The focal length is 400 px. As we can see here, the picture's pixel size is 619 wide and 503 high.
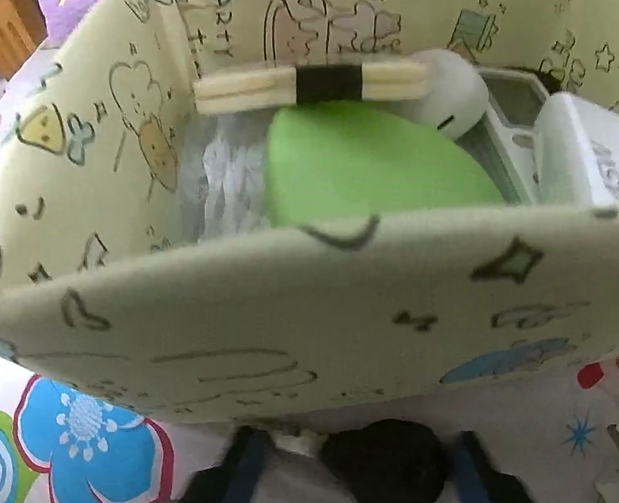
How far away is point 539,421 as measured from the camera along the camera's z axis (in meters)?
0.10

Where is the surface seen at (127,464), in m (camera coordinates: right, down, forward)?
(-0.064, 0.068, 0.109)

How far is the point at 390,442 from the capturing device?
0.336ft

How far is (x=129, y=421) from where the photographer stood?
4.60 inches

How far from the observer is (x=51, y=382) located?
0.417 feet

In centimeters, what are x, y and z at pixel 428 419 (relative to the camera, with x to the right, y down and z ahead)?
(3.7, 5.2, 11.1)

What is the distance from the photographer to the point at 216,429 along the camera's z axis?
11.3 cm

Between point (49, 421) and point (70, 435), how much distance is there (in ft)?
0.04

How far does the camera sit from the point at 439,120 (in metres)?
0.12

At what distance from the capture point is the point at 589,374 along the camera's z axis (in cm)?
11.1

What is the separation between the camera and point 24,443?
0.378ft

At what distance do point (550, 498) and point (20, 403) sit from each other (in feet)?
0.68

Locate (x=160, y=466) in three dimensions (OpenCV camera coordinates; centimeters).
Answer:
(-5.1, 6.7, 10.8)

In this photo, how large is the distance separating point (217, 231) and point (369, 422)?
80mm

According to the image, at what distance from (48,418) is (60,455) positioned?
0.052ft

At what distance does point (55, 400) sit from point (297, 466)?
3.90 inches

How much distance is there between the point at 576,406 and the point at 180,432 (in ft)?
0.45

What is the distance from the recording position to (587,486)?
0.09 meters

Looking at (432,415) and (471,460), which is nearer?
(471,460)
